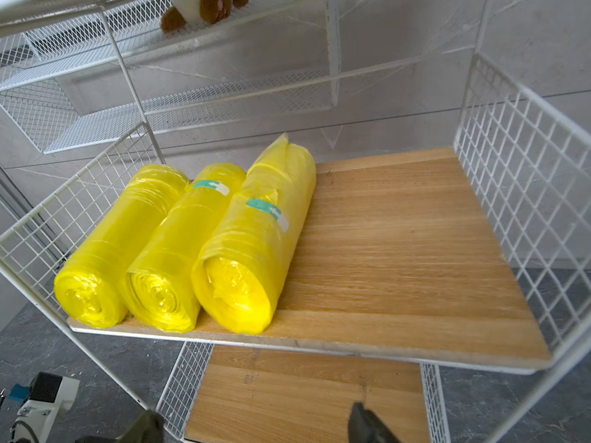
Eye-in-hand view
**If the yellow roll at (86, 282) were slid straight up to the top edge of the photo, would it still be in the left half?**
Yes.

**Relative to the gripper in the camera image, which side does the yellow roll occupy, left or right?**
Left.

